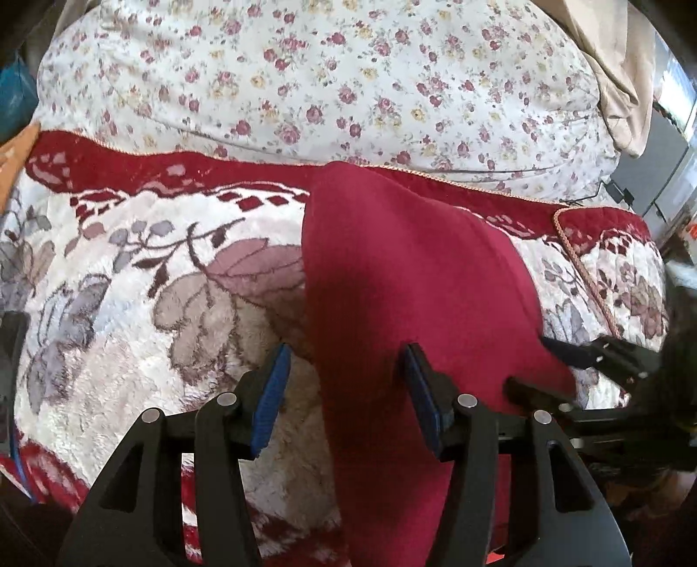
**Please report the distance between the lens and point (207,335). Report lengths in cm. Round it. Don't use digits.**
seventeen centimetres

**What is the direct line distance between point (207,335) and point (350,124)? Report lengths in cm. Round it. Don't use digits.**
thirty-five centimetres

**Between point (329,374) and point (527,232), which is at greater depth?**
point (527,232)

